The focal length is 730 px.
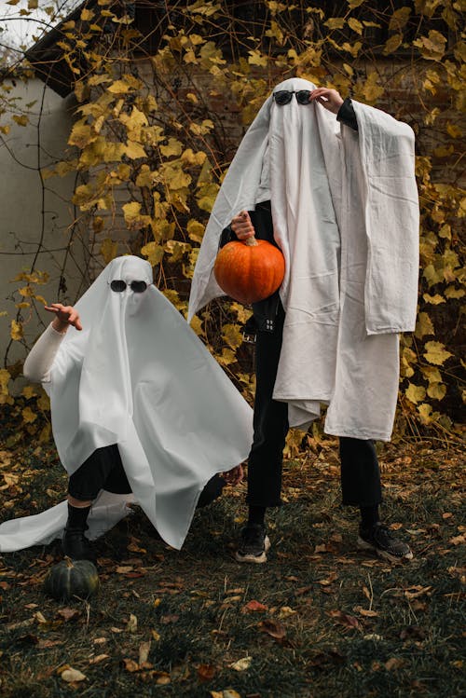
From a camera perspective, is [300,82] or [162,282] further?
[162,282]

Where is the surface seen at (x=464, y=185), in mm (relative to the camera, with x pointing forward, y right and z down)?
(5875, 1868, -1316)

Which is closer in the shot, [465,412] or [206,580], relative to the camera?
[206,580]

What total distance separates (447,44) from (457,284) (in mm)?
2070

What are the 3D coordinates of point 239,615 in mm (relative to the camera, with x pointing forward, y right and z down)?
(2480, 24, 908)

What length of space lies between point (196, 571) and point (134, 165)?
356 centimetres

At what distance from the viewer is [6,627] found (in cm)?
243

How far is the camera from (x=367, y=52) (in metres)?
5.80

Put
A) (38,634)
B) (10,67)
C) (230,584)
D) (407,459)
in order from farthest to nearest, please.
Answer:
(10,67) → (407,459) → (230,584) → (38,634)

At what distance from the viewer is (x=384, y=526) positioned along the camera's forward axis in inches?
122

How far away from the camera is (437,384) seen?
5.39 m

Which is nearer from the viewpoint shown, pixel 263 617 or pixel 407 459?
pixel 263 617

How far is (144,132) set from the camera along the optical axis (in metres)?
4.70

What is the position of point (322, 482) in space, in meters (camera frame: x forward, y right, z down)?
(4.47, 0.55, 0.82)

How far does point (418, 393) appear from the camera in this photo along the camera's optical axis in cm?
526

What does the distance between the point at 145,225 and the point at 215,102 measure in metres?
1.60

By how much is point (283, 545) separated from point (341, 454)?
21.0 inches

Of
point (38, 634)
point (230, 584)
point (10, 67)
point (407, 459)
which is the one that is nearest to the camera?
point (38, 634)

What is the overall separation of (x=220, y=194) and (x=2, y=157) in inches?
162

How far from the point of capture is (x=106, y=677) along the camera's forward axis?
208cm

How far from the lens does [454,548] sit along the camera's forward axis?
10.2 feet

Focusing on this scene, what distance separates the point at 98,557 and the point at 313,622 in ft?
3.60

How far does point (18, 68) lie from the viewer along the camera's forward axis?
236 inches
